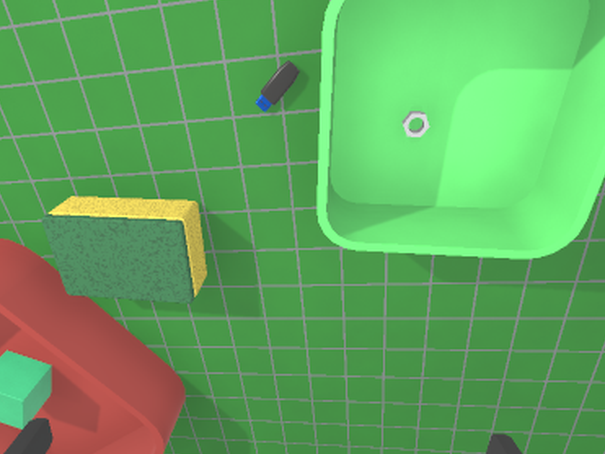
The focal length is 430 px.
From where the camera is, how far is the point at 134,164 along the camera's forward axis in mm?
294

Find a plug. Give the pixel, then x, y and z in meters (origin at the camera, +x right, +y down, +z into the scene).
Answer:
(278,85), at (-0.015, -0.079, 0.259)

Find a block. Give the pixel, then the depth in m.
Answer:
(13, 389), 0.354 m

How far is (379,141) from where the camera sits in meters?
0.271

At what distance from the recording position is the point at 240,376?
0.374 m

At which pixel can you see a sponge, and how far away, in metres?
(128, 247), 0.279 metres

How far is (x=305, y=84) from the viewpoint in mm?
264

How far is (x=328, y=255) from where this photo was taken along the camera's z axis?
12.28 inches

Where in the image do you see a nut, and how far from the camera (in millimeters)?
(418, 131), 262 millimeters

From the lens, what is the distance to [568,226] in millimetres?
229

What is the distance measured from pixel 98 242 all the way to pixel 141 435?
23.3cm

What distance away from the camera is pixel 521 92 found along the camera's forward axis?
254 millimetres

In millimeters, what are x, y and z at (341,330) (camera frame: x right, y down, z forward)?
(30, 84, 341)

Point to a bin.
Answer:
(485, 97)

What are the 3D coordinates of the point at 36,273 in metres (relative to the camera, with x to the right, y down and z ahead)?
(-0.209, 0.038, 0.324)

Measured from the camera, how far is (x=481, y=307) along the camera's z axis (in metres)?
0.319
